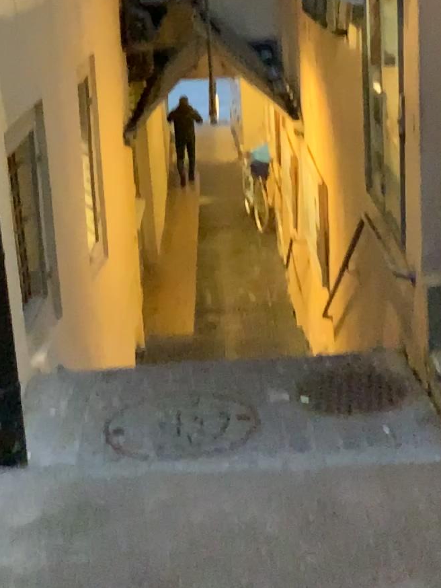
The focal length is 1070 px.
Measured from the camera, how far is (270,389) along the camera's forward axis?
4824 millimetres

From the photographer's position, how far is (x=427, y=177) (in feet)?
15.1

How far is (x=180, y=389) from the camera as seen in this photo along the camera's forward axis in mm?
4901

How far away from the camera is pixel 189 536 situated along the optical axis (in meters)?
2.67

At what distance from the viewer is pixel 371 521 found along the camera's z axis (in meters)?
2.69

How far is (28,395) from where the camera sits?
4776 millimetres

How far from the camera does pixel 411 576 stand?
2.44 meters
